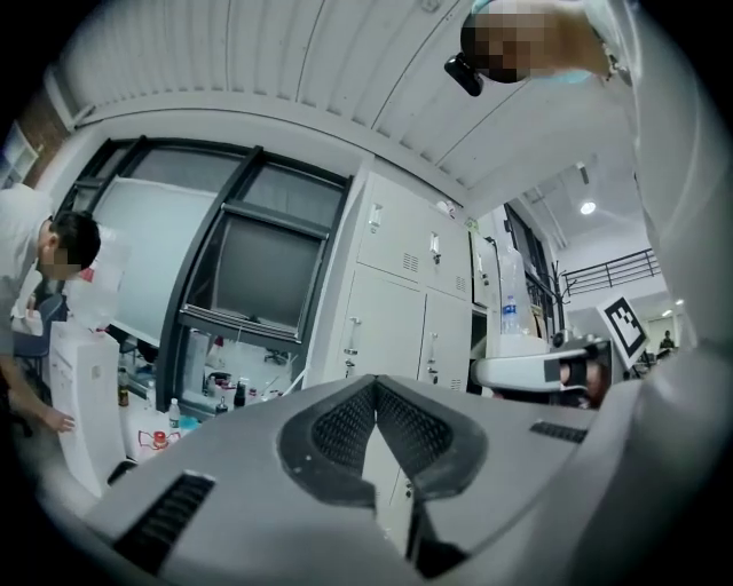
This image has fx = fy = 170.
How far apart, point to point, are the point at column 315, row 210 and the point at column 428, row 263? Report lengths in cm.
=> 116.8
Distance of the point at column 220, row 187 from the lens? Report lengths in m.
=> 1.044
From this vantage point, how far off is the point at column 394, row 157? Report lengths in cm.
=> 131.0
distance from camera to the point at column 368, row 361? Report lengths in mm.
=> 500
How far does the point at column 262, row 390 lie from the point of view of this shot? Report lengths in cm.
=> 106.6
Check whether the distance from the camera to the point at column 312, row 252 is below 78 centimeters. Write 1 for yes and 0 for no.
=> 0
